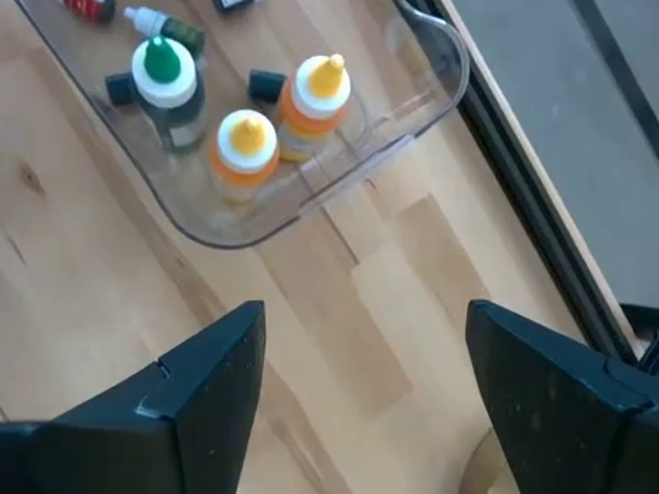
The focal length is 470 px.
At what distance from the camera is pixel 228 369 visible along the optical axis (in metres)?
0.077

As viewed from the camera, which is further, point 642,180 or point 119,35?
point 642,180

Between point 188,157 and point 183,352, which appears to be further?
point 188,157

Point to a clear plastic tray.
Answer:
(442, 76)

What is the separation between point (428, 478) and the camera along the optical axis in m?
0.334

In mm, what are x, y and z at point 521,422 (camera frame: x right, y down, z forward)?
(35, 32, 83)

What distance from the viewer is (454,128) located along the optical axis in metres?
0.352

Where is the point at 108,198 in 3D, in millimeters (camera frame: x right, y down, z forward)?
(-137, -30, 291)

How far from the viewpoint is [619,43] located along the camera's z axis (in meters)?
1.471

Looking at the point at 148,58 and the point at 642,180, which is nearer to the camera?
the point at 148,58

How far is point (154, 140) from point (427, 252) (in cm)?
20.2

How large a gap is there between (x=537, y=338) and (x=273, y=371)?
249 millimetres

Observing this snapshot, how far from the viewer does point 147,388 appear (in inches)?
2.59

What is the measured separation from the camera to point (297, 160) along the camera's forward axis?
31.2 centimetres

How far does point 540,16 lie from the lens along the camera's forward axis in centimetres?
140.2

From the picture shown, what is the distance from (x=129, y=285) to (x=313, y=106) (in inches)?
6.41

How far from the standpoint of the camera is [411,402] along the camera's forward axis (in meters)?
0.334

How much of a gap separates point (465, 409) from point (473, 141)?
0.202 meters
